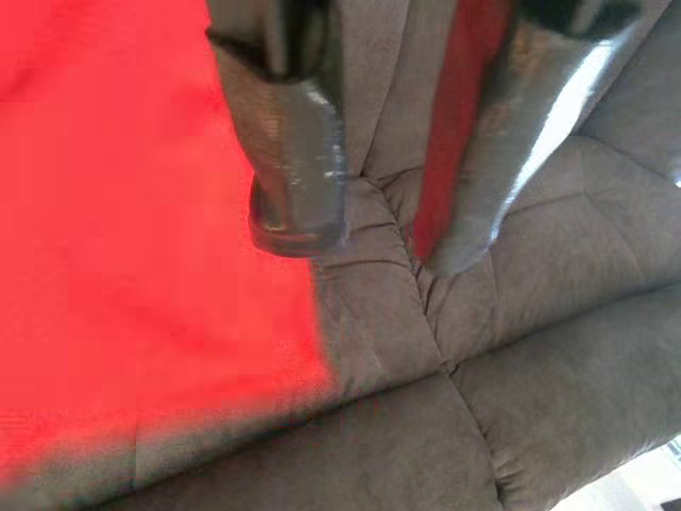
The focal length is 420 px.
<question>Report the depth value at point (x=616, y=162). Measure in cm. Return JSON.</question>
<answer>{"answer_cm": 81.6}</answer>
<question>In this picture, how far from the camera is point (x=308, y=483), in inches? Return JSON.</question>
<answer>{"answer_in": 17.9}</answer>
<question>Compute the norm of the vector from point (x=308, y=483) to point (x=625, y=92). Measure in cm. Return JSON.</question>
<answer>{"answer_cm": 87.5}</answer>
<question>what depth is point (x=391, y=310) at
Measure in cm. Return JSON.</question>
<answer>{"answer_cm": 60.6}</answer>
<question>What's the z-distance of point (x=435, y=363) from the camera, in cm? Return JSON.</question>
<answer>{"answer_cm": 61.1}</answer>
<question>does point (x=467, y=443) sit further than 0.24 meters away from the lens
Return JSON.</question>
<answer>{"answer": true}</answer>
